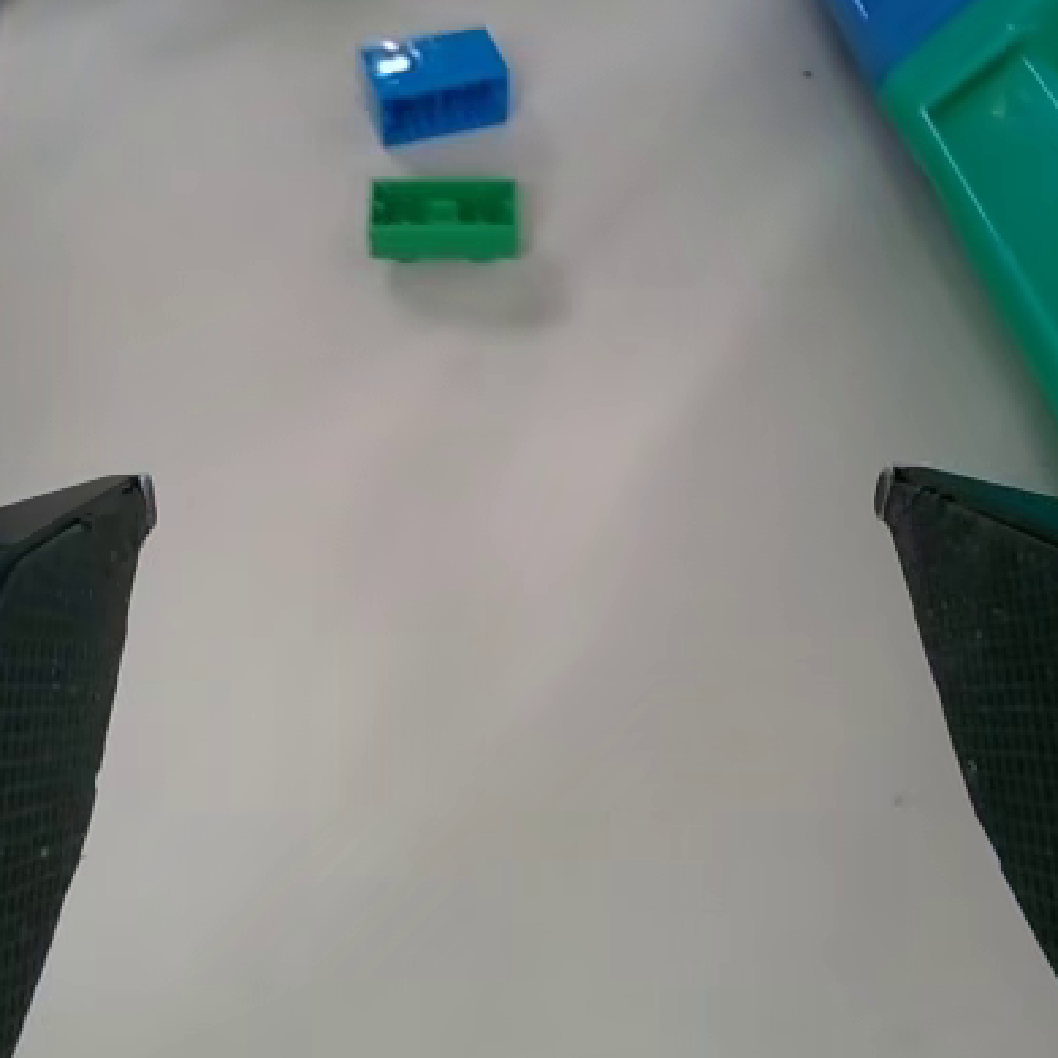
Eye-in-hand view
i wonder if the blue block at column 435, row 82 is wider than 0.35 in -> Yes.
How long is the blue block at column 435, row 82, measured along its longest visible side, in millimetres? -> 32 mm, roughly.
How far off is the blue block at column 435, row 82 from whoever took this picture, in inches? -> It's 9.6 in away.
